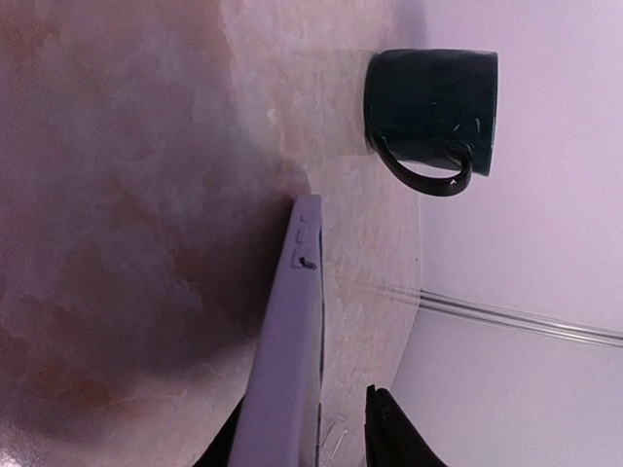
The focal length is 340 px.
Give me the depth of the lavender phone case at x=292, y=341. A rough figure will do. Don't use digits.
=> Eight centimetres.
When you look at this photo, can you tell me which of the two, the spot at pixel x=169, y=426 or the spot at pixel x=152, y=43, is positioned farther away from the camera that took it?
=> The spot at pixel x=169, y=426.
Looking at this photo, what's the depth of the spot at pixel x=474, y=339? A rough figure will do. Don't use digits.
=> Sixty-eight centimetres.
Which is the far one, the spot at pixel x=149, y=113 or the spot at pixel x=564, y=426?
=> The spot at pixel x=564, y=426.
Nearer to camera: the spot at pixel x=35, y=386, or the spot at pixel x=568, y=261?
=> The spot at pixel x=35, y=386.
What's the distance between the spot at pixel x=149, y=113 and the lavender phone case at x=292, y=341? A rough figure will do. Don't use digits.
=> Seven centimetres.
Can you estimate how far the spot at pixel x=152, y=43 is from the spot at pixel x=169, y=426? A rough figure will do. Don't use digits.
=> Thirteen centimetres.
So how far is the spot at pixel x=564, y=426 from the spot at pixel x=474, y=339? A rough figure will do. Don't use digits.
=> Thirty centimetres.
